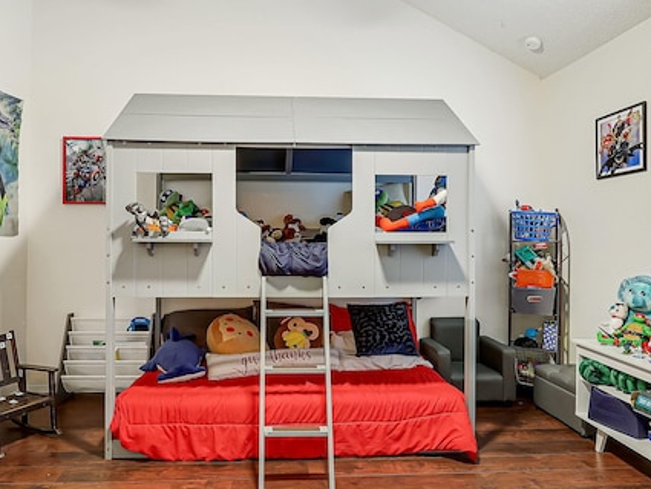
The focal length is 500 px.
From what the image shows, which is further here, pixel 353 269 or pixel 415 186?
pixel 415 186

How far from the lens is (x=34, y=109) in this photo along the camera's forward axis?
3.95m

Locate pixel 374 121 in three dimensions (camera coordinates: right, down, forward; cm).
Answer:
(31, -79, 322)

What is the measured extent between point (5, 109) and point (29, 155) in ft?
1.45

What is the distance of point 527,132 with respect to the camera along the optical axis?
4.49m

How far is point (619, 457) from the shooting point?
3.13m

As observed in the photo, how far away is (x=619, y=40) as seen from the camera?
3532mm

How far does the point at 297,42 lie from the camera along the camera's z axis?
4.19 m

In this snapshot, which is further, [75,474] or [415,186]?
[415,186]

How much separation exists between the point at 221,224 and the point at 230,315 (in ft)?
3.21

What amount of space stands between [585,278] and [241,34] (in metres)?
3.39

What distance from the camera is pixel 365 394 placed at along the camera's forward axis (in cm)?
305

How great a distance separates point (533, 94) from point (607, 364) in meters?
2.50

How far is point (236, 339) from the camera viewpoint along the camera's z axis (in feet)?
11.7

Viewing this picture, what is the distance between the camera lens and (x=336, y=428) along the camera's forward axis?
9.83 feet

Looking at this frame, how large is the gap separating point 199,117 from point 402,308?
211 centimetres

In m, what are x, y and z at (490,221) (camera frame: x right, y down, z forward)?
(1.44, -0.20, 4.47)

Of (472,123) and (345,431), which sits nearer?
(345,431)

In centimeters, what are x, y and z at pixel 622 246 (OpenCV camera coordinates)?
(203, 1, 356)

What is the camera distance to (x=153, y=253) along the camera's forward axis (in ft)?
9.85

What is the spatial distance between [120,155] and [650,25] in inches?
134
